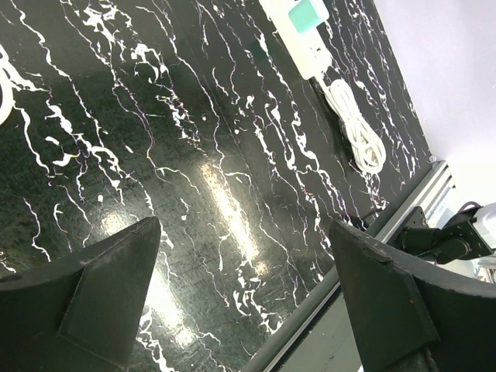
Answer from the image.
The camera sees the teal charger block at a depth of 431 mm.
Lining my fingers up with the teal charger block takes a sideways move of 85 mm to the right.
